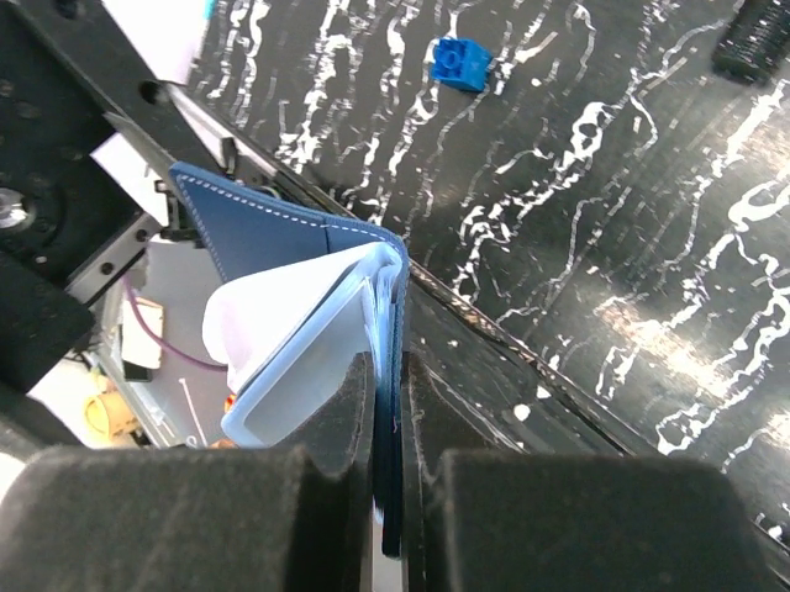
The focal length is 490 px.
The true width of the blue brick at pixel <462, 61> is 4.5 centimeters.
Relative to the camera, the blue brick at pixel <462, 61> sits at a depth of 40.2 centimeters.
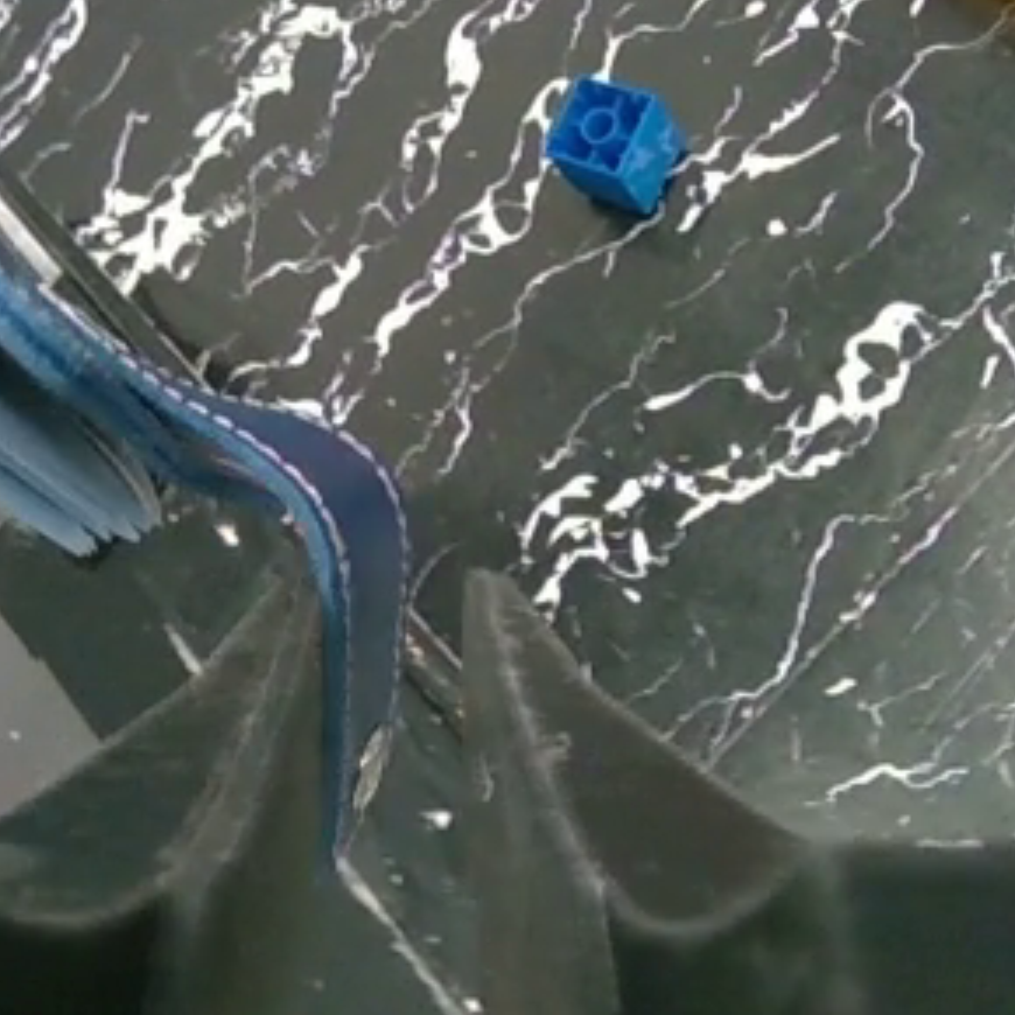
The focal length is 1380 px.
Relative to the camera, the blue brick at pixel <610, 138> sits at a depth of 48.9 centimeters.
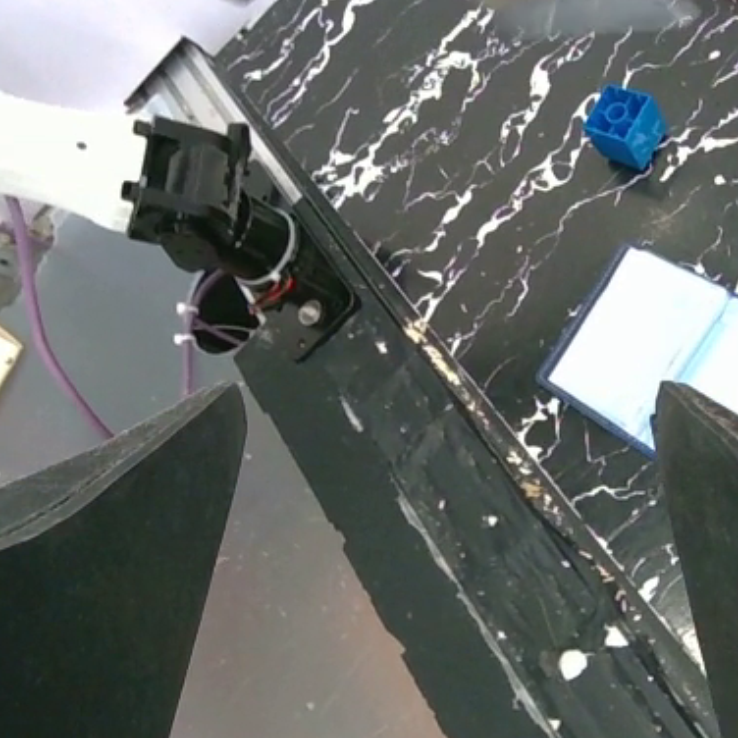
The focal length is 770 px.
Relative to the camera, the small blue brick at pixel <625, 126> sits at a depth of 46.4 centimeters.
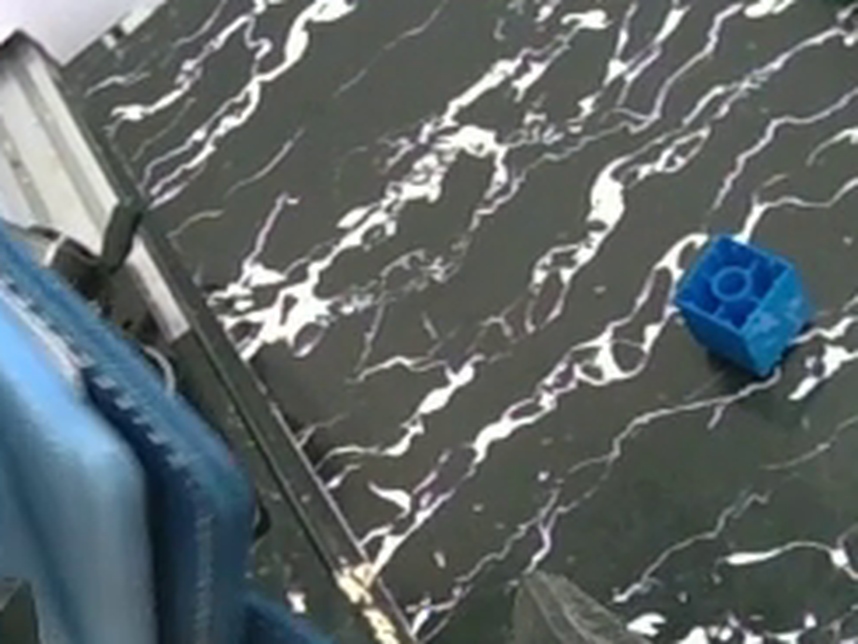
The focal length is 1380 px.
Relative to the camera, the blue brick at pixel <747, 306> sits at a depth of 50.4 centimeters.
